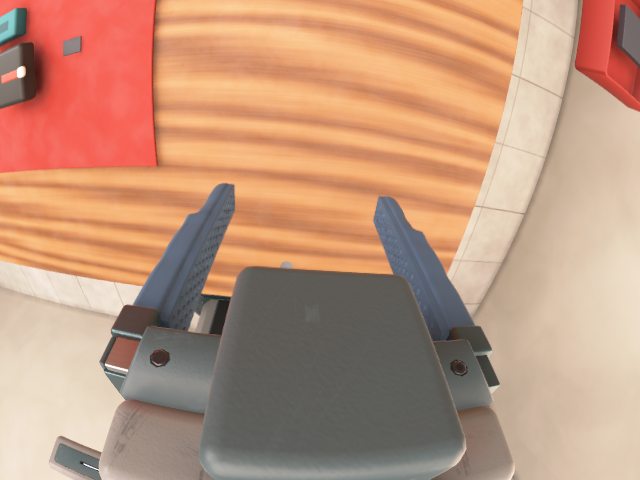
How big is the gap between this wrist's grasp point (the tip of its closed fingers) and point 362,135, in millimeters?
235

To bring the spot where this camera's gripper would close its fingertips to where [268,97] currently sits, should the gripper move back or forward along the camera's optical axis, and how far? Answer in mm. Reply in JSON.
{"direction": "forward", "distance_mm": 164}

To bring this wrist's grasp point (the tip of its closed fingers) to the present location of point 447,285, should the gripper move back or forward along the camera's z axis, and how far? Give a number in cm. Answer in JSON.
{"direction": "back", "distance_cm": 6.5}

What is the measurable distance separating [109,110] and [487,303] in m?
1.894

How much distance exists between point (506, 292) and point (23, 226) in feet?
6.435

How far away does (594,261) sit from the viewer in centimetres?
82.9

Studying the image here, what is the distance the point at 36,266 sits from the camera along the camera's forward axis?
455 mm

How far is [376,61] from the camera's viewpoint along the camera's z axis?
0.311 m

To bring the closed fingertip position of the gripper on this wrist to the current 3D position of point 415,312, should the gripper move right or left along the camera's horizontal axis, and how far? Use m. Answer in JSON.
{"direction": "right", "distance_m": 0.023}

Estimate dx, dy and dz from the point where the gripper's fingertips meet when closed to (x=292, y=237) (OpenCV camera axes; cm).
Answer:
(-3.3, 1.8, 27.7)

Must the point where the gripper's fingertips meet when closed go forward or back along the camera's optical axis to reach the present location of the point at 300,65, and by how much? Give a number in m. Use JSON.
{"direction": "forward", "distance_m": 0.144}

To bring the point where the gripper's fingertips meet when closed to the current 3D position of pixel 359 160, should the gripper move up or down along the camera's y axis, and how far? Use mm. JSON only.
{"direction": "up", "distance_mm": 84}

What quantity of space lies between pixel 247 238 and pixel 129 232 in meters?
0.208

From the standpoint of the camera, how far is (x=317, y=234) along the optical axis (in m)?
0.443

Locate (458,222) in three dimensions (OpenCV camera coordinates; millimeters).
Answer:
(223, -28, 441)

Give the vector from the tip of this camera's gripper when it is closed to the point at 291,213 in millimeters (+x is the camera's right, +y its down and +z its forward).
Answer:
(-33, -16, 255)

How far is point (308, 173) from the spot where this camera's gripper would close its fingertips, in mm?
233

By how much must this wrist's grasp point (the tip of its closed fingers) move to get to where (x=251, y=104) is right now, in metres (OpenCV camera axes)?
(-0.077, -0.146, 0.168)

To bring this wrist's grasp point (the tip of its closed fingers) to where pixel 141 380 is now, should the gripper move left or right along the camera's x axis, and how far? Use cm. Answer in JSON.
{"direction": "left", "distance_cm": 2.8}

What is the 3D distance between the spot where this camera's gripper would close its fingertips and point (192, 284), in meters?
0.088
